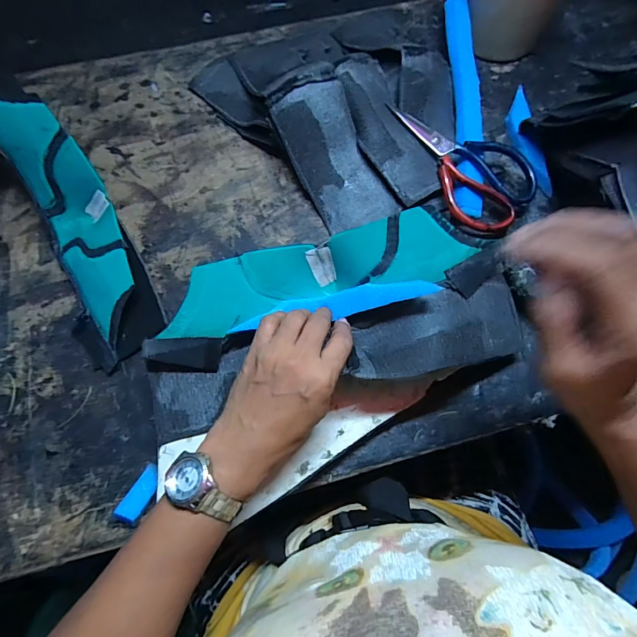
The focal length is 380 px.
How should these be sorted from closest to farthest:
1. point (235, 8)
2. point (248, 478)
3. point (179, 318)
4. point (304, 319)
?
point (248, 478) → point (304, 319) → point (179, 318) → point (235, 8)

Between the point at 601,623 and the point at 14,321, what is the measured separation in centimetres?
51.5

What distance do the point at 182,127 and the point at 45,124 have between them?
0.16 meters

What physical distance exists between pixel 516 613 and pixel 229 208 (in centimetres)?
42.9

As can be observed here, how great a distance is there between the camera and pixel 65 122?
1.612ft

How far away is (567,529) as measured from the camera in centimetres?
70.6

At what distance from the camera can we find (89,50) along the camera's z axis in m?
0.57

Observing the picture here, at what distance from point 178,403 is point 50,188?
283 millimetres

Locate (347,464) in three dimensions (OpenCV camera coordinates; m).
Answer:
(0.026, 0.134, 0.343)

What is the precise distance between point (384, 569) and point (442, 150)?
0.41 meters

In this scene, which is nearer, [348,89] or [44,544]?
[44,544]

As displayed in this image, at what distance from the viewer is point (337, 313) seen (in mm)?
349

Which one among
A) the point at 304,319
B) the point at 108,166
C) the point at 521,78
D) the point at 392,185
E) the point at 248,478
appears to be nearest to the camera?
the point at 248,478

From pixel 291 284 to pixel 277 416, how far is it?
0.456ft

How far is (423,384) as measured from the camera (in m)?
0.34

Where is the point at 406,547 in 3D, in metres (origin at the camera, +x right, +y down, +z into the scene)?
(0.059, 0.154, 0.253)

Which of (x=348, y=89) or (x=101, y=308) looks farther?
(x=348, y=89)

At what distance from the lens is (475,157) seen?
423 mm

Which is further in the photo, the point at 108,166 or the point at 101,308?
the point at 108,166

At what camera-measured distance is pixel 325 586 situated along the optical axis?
0.22 meters

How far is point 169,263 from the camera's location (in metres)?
0.42

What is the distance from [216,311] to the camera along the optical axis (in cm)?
34.2

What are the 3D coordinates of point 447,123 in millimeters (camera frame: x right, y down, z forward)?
(159, -241, 465)
